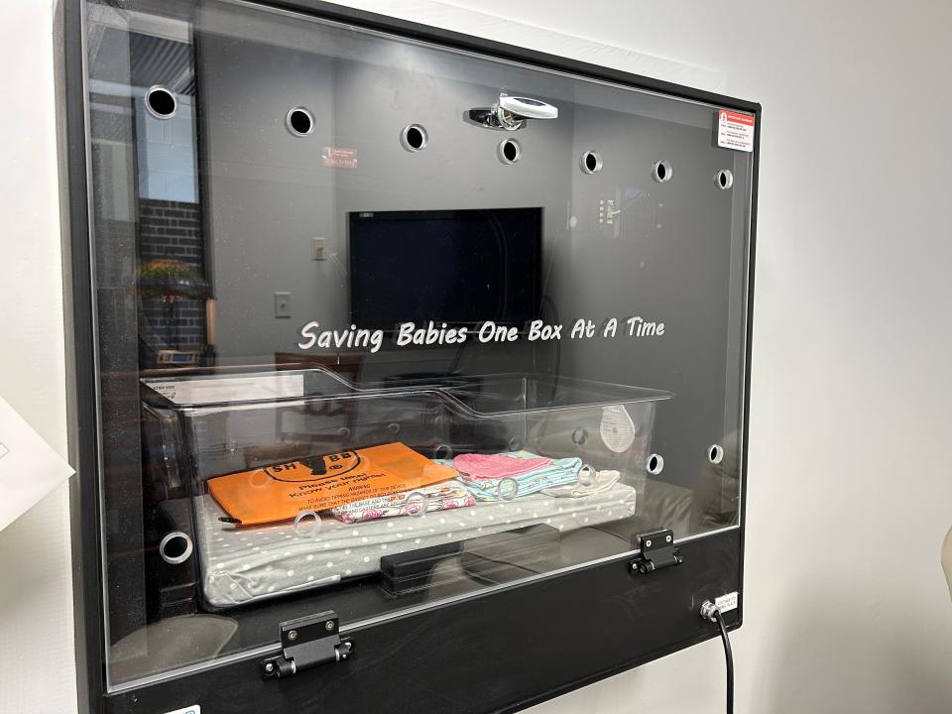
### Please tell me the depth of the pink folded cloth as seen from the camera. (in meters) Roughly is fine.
1.5m

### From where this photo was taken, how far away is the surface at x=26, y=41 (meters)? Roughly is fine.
1.3m

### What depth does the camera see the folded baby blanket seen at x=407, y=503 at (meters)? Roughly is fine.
1.4m

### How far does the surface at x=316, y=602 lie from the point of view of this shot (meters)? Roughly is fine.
1.3m

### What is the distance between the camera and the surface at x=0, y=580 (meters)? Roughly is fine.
1.3m

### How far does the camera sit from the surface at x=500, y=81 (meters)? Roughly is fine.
1.4m

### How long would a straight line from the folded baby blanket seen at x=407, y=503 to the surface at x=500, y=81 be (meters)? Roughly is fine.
0.6m

